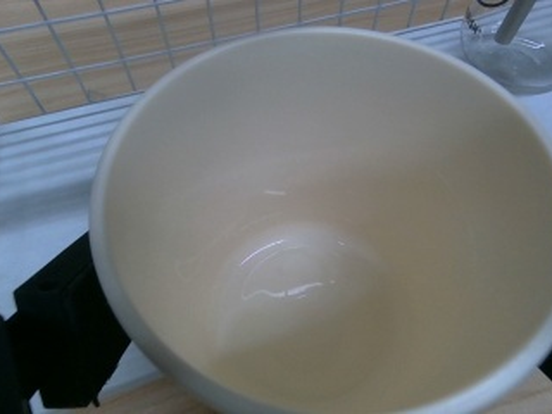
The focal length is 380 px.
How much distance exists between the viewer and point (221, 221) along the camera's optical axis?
0.107 metres

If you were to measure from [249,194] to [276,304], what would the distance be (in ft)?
0.113

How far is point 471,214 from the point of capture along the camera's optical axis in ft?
0.288

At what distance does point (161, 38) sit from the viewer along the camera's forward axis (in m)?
0.263

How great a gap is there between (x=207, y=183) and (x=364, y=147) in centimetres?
4.3

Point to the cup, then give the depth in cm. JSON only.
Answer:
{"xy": [333, 233], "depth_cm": 12.5}

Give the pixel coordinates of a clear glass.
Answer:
(537, 43)

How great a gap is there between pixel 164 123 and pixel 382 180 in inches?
2.38

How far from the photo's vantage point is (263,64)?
0.089 meters

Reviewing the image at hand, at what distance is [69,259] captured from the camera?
7.0cm

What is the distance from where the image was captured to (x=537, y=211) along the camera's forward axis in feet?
0.237

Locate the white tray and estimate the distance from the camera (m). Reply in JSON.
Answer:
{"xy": [31, 185], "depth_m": 0.178}

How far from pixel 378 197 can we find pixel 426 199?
0.60 inches

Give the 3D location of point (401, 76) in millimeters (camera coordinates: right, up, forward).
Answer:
(30, 31, 90)

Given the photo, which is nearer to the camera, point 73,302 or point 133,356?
point 73,302

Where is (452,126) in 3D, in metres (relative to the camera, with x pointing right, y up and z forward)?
(0.042, 0.019, 0.089)

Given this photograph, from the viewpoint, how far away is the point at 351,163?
0.108 m

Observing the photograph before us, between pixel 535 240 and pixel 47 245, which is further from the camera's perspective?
pixel 47 245

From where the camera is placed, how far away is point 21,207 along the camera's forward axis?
0.562 ft

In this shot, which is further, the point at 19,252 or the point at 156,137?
the point at 19,252
